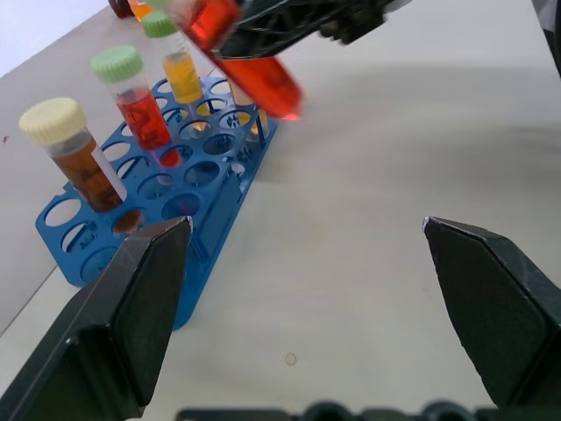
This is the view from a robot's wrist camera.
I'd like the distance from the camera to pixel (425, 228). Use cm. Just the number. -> 10.3
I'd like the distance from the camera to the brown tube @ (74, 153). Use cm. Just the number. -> 21.5
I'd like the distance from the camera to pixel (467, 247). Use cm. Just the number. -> 8.0
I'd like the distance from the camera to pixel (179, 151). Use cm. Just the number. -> 29.5
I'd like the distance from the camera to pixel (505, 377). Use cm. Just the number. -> 6.8
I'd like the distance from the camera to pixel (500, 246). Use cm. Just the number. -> 7.3
